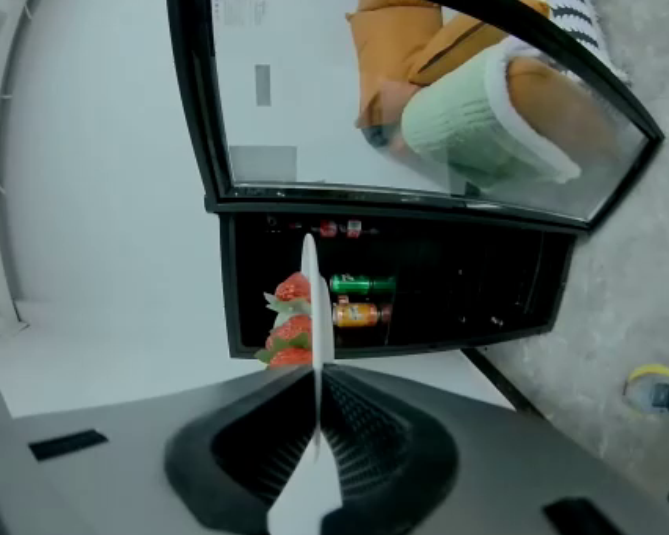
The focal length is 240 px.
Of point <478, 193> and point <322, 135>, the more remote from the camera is point <478, 193>.
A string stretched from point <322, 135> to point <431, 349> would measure 55 centimeters.
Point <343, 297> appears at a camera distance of 67 centimeters.
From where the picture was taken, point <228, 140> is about 31 centimeters away.
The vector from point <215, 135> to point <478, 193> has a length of 48 centimeters.
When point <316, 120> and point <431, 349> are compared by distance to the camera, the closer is point <316, 120>.
